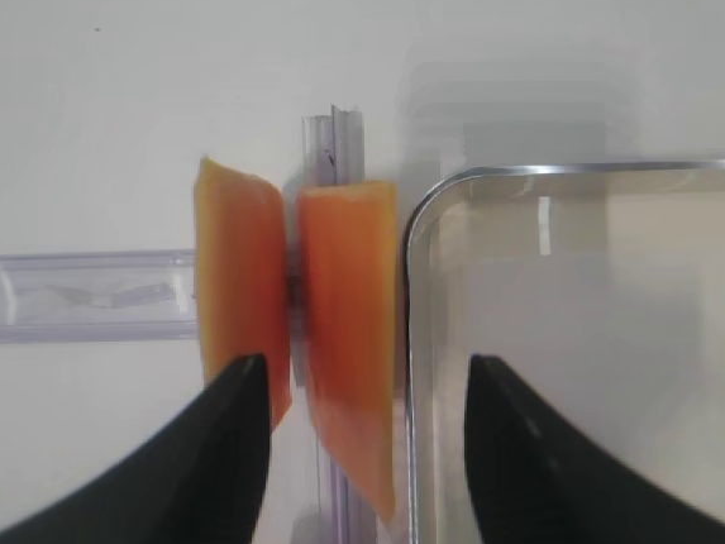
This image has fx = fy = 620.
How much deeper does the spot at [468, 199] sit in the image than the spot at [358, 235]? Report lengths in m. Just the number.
0.073
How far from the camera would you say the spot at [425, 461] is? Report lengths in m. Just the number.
0.238
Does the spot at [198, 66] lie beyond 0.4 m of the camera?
no
